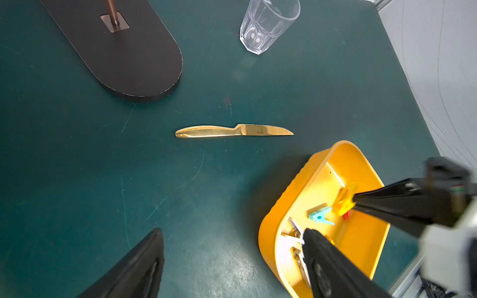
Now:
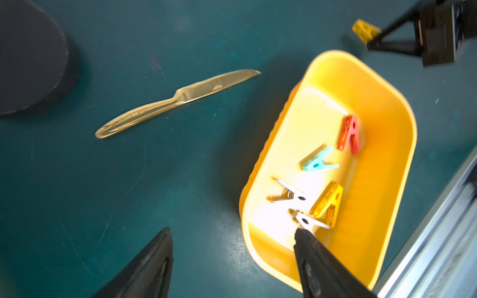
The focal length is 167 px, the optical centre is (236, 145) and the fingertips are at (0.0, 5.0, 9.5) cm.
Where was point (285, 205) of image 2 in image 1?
[291, 242]
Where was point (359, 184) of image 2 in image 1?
[345, 243]
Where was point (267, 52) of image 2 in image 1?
[299, 122]
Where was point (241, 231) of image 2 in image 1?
[256, 251]
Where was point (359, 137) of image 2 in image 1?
[350, 207]
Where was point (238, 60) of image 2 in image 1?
[280, 120]
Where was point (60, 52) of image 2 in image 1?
[177, 70]
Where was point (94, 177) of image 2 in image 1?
[161, 164]
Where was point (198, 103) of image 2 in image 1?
[248, 138]
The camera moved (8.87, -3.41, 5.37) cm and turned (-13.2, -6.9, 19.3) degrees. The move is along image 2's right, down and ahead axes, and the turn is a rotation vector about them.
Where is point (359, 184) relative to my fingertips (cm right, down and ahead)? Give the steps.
In image 1: (345, 243)
Lens distortion: small
Corrected for the turn = (345, 243) rotated by (13.2, 6.9, -19.3) degrees = (387, 160)
Parallax in x = 387 − 359 = 28 px
Pixels from centre = 387 − 236 = 151 px
Depth = (focal length × move right − pixels from centre × move ahead) / parallax = (167 × 8.87 − 151 × 5.37) / 28 = (1481.29 − 810.87) / 28 = 670.42 / 28 = 23.9 cm
Right of the camera ≈ 17.6 cm
Down from the camera ≈ 5.2 cm
From the fingertips = (right, down, depth) − fingertips = (17.6, 5.2, 23.9) − (0.0, 5.0, 9.5) = (17.6, 0.2, 14.4) cm
Between the fingers? no
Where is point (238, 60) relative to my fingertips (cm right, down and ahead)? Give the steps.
In image 1: (280, 120)
Lens distortion: small
Corrected for the turn = (280, 120) rotated by (13.2, 6.9, -19.3) degrees = (287, 59)
Parallax in x = 287 − 238 = 49 px
Pixels from centre = 287 − 236 = 51 px
Depth = (focal length × move right − pixels from centre × move ahead) / parallax = (167 × 8.87 − 51 × 5.37) / 49 = (1481.29 − 273.87) / 49 = 1207.42 / 49 = 24.6 cm
Right of the camera ≈ 0.4 cm
Down from the camera ≈ -11.8 cm
From the fingertips = (right, down, depth) − fingertips = (0.4, -11.8, 24.6) − (0.0, 5.0, 9.5) = (0.4, -16.8, 15.1) cm
Between the fingers? no
